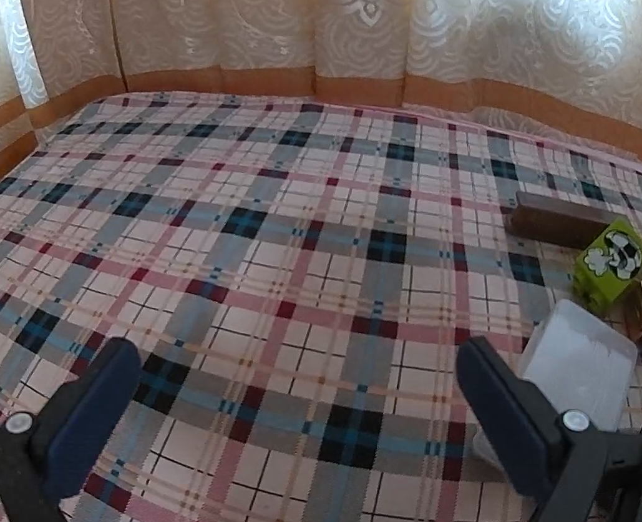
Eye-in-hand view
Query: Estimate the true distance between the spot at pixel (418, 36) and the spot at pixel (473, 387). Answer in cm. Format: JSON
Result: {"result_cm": 29.1}
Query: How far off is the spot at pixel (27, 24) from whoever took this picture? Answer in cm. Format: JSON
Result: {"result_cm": 27.2}
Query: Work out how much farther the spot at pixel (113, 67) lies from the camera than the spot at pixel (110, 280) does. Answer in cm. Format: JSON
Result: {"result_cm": 16.9}
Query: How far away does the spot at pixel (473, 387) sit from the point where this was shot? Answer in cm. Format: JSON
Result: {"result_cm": 9.8}
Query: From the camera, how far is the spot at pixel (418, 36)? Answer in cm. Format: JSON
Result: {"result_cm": 27.7}
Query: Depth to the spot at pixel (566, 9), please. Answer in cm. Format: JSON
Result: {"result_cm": 23.7}
